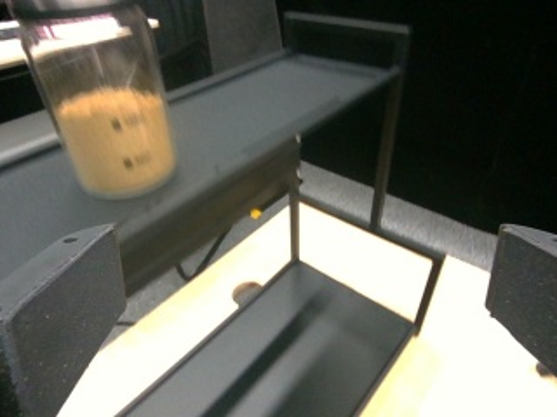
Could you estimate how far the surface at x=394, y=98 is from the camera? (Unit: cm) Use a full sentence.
The surface at x=394, y=98 is at a depth of 36.0 cm.

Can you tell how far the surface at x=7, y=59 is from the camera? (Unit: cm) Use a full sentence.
The surface at x=7, y=59 appears at a camera distance of 140.6 cm.

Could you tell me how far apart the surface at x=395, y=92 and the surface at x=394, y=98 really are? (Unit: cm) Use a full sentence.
distance from the surface at x=395, y=92 to the surface at x=394, y=98 is roughly 0.6 cm

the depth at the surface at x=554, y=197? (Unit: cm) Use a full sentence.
The surface at x=554, y=197 is at a depth of 105.3 cm.

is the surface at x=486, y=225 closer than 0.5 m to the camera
no

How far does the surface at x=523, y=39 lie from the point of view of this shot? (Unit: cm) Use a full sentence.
The distance from the camera to the surface at x=523, y=39 is 93.7 cm.

